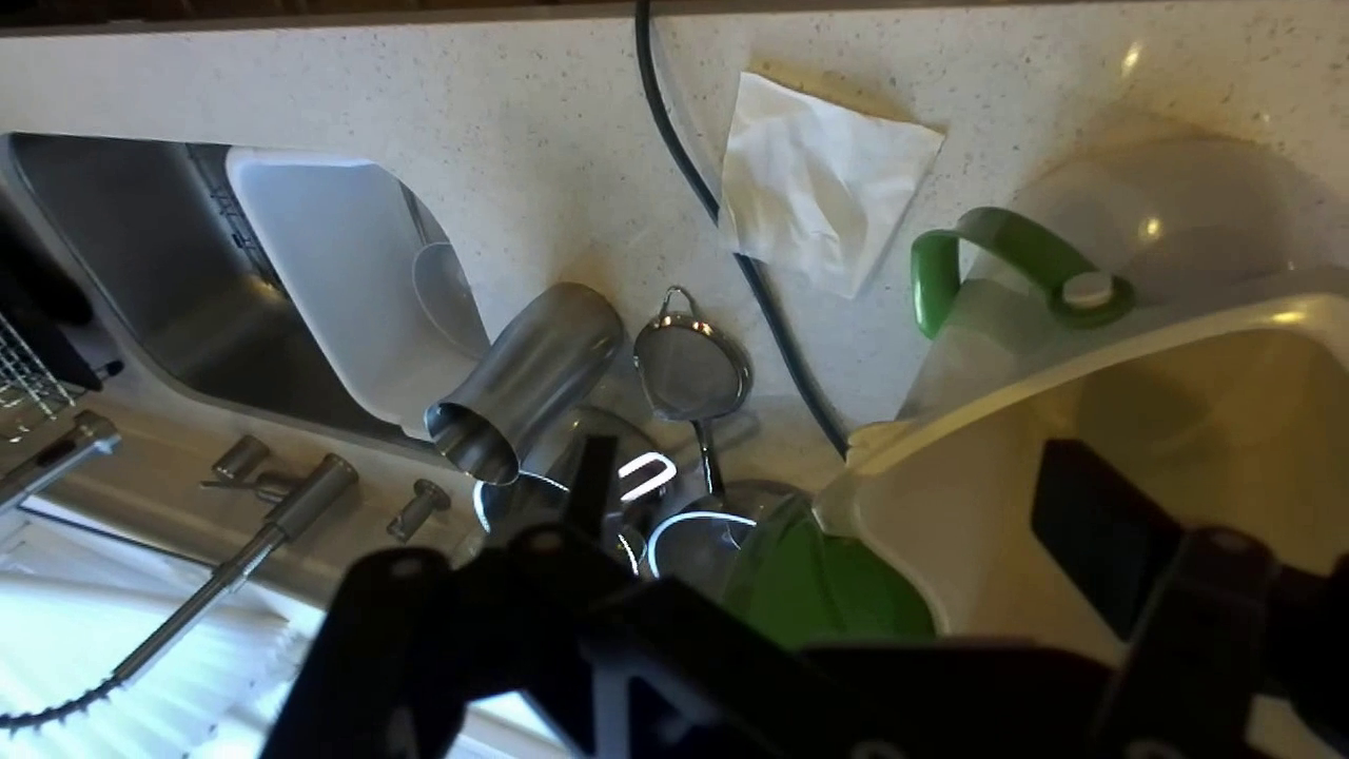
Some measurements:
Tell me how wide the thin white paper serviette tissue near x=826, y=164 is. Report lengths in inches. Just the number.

4.6

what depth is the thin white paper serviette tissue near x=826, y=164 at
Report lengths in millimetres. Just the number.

472

